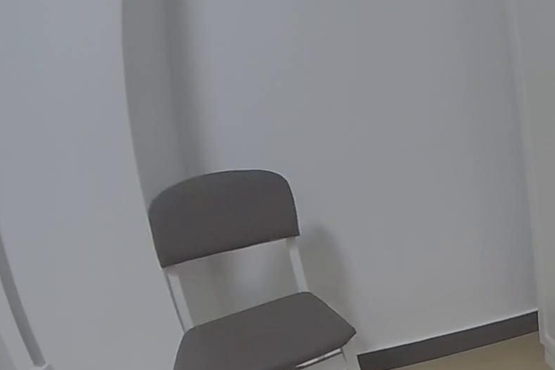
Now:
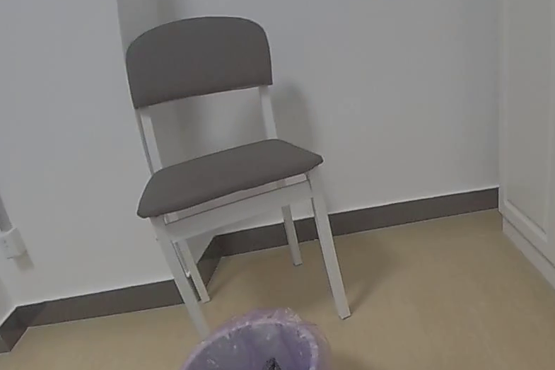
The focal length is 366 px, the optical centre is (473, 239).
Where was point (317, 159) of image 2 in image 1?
[350, 330]
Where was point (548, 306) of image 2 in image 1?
out of view
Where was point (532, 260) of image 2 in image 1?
out of view
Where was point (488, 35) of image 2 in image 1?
[513, 160]
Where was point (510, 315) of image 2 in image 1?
out of view
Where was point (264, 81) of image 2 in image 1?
[291, 233]
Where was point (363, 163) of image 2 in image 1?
[396, 301]
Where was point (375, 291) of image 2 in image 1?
out of view
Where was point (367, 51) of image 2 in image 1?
[392, 190]
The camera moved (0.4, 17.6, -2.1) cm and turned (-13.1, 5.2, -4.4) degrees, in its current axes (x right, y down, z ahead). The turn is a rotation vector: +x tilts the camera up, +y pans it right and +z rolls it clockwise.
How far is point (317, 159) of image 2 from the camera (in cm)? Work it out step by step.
Match in image 1: (350, 330)
Lens distortion: too large to triangulate
Estimated depth ≈ 73.9 cm
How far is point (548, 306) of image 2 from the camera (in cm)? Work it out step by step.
Match in image 1: out of view, so can't triangulate
Estimated depth ≈ 97.0 cm
